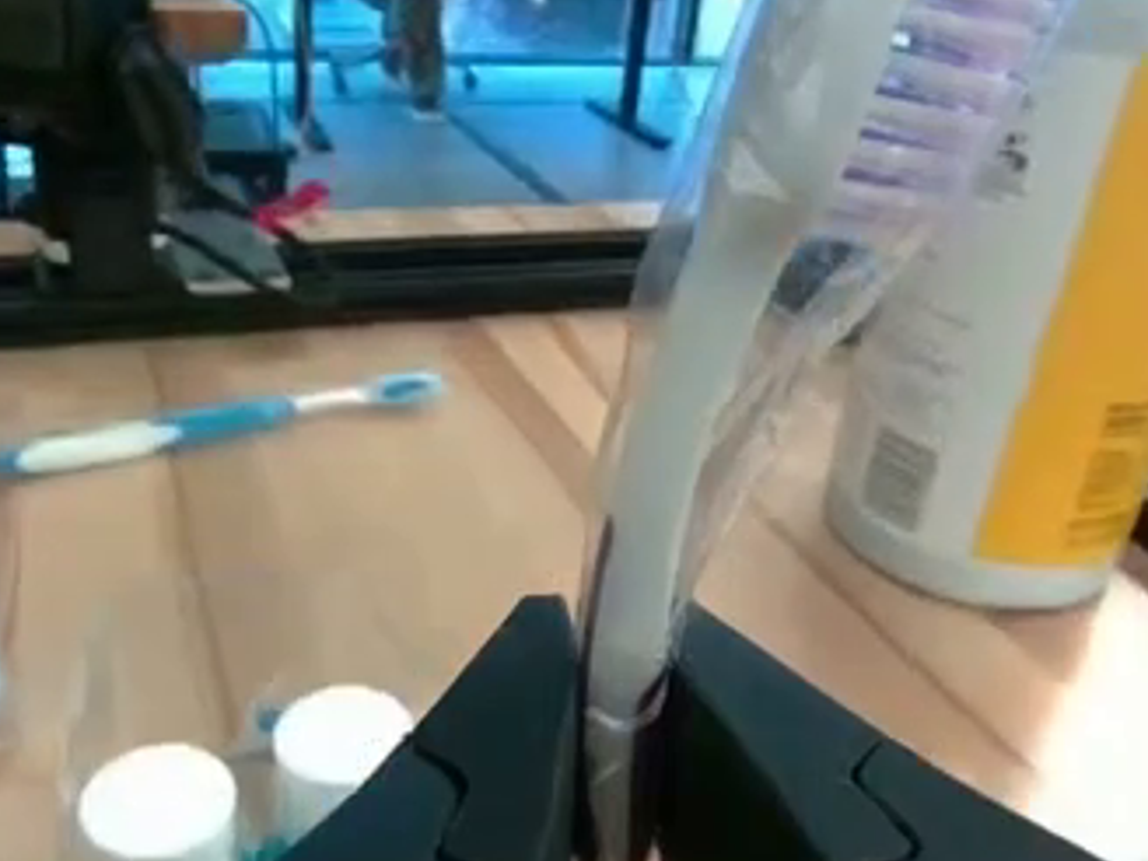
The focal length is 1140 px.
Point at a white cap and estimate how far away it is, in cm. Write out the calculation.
Location: (155, 810)
Edge pixels: (78, 817), (236, 817)
Size in the image = 236 − 78 = 158 px
True size ≈ 2.2 cm
Distance = focal length × true size / size in the image = 1140 × 2.2 / 158 = 15.9 cm
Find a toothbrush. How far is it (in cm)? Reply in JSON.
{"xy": [162, 435], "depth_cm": 44.8}
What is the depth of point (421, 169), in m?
3.770
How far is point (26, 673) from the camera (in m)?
0.329
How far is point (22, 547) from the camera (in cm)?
38.2
